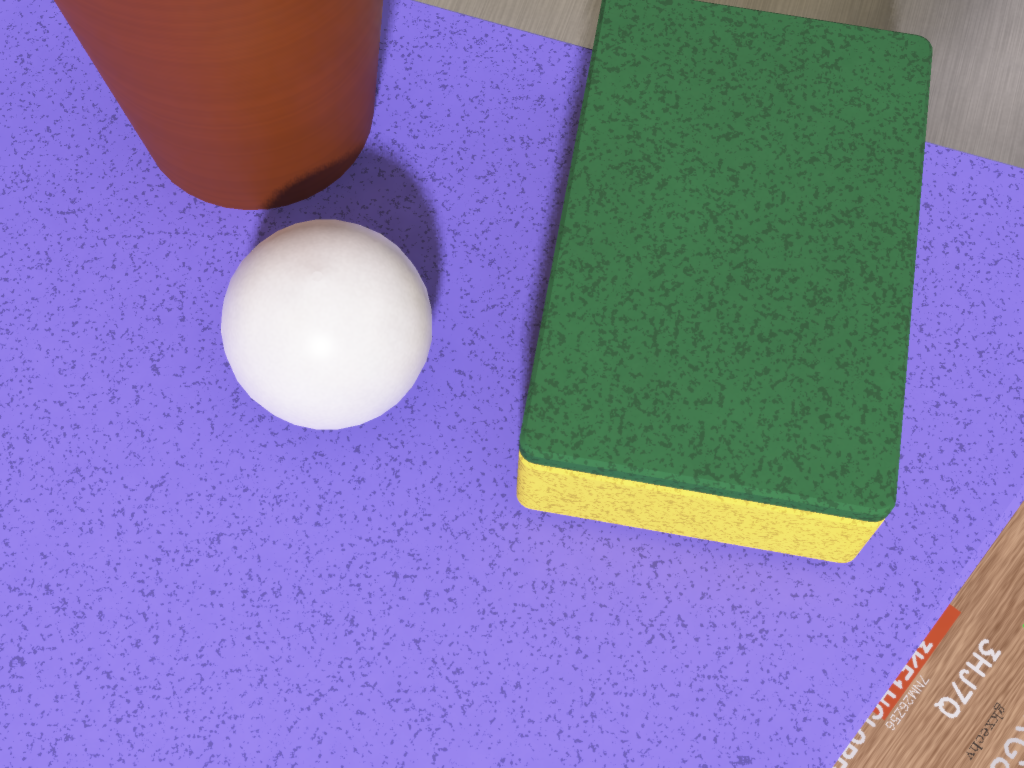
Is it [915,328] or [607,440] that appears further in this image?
[915,328]

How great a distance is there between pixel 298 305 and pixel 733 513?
9.3 centimetres

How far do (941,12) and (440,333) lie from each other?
0.15 meters

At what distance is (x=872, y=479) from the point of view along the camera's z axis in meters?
0.28

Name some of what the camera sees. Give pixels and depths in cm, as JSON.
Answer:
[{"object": "sponge", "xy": [732, 280], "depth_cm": 30.1}]

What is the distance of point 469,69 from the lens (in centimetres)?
36.1

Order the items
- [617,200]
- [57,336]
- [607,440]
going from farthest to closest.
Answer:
[57,336] → [617,200] → [607,440]

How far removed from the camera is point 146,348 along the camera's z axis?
0.33 m

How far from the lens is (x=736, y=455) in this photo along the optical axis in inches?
11.28

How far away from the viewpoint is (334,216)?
0.34m

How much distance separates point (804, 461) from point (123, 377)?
0.480 feet

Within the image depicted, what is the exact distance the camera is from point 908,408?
12.93 inches

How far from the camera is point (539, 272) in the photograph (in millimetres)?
340

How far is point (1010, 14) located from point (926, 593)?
14.9cm

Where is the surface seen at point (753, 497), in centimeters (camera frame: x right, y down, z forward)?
(4.6, 2.1, 28.6)

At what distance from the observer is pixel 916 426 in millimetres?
327

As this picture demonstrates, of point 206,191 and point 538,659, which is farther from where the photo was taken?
point 206,191

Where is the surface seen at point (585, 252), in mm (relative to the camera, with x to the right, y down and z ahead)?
(15, -26, 303)
